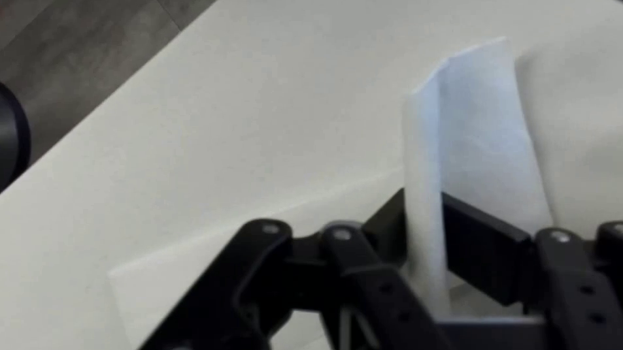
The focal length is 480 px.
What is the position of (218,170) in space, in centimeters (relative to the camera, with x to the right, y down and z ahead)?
(-3.8, -0.2, 19.7)

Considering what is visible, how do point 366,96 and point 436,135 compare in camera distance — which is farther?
point 366,96

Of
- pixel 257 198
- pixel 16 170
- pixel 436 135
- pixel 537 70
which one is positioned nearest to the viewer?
pixel 436 135

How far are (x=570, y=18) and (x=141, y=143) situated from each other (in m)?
0.174

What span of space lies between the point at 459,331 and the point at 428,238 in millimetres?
52

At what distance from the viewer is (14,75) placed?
124.1 cm

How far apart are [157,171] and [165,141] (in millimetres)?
13

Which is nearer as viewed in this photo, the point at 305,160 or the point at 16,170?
the point at 305,160

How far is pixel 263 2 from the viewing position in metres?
0.190

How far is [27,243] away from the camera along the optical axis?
0.216 m

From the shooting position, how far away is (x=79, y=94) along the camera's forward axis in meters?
1.204

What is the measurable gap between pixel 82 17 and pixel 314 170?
1213mm

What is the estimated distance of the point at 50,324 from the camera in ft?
0.709

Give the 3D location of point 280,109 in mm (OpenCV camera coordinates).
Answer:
(-12, -26, 191)

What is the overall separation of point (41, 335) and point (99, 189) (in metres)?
0.071

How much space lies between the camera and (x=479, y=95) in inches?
6.74

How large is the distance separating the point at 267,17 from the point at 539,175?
12.0cm

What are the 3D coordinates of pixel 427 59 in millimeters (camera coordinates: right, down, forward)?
(44, -44, 179)

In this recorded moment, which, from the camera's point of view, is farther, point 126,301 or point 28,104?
point 28,104

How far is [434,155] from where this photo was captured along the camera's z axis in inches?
5.74

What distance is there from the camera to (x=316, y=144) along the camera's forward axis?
18.9 cm

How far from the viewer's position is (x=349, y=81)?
0.185 metres

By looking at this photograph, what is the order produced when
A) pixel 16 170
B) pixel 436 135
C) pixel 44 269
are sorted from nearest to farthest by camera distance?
pixel 436 135 → pixel 44 269 → pixel 16 170
